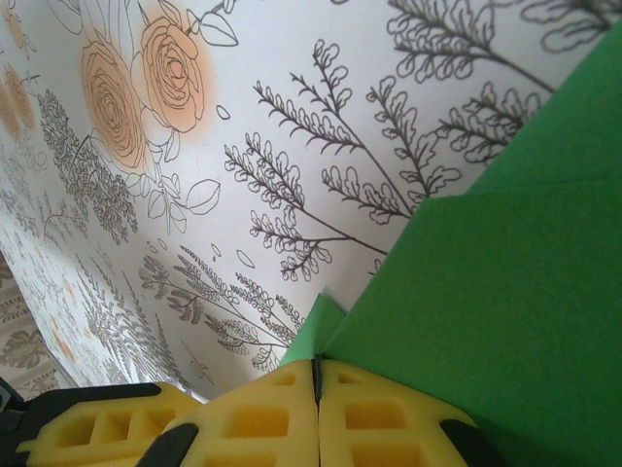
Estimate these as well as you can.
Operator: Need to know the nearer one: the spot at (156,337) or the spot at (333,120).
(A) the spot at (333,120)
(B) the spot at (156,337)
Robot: A
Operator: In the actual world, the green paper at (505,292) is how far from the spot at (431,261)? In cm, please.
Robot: 1 cm.
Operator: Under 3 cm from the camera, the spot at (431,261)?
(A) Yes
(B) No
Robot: B
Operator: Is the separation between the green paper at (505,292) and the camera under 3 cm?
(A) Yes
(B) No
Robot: B
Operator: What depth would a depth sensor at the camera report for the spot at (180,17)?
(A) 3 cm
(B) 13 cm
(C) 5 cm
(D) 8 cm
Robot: D
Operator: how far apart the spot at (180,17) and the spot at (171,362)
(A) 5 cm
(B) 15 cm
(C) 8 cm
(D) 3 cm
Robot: B
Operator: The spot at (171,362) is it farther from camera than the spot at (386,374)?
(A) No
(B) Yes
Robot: B
